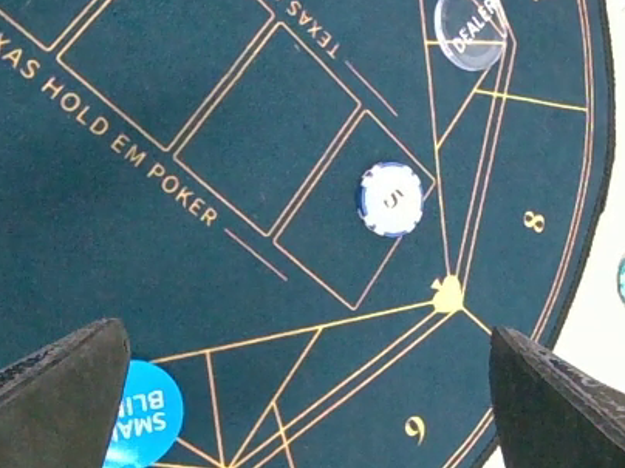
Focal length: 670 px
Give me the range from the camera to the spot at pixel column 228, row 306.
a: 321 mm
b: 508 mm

a

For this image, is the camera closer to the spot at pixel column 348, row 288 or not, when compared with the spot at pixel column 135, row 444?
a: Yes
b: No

b

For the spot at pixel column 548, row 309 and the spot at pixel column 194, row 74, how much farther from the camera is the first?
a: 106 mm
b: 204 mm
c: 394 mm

a

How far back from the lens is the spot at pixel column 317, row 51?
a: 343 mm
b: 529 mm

a

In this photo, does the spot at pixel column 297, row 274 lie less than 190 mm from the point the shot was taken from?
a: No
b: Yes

a

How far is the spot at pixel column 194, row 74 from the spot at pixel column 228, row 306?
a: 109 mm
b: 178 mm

a

